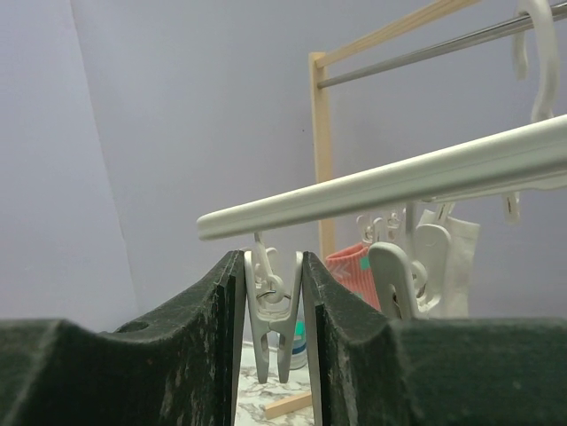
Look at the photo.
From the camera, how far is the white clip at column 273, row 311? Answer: Approximately 14.5 centimetres.
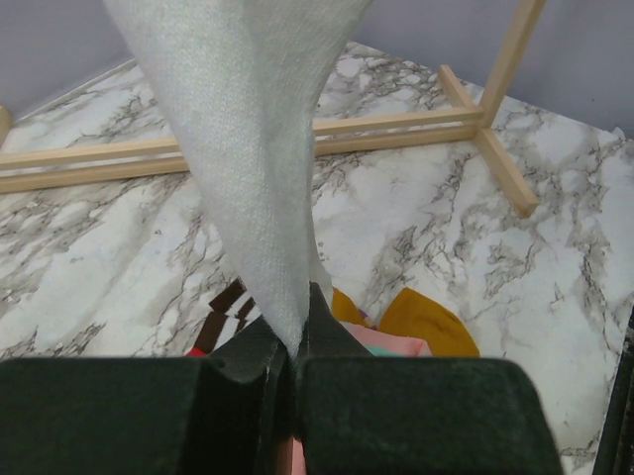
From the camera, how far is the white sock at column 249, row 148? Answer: Approximately 8.0 centimetres.
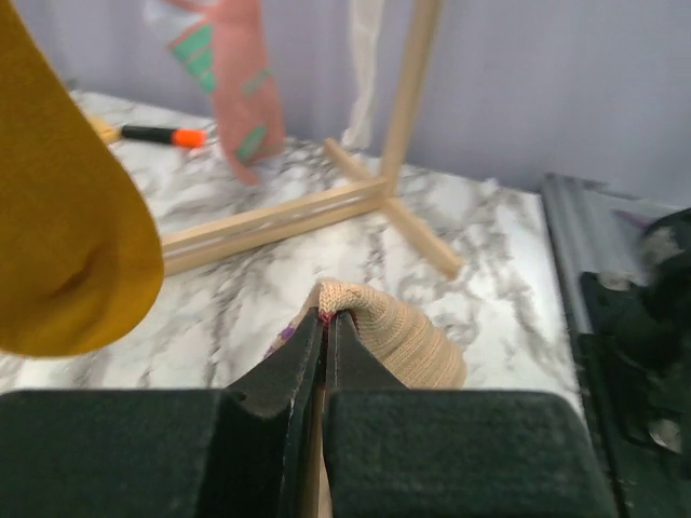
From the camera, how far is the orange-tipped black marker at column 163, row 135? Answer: Approximately 55.4 centimetres.
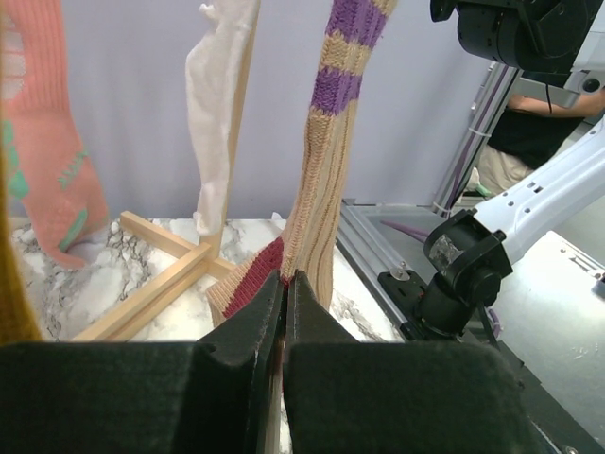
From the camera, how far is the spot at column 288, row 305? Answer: Approximately 10.6 centimetres.
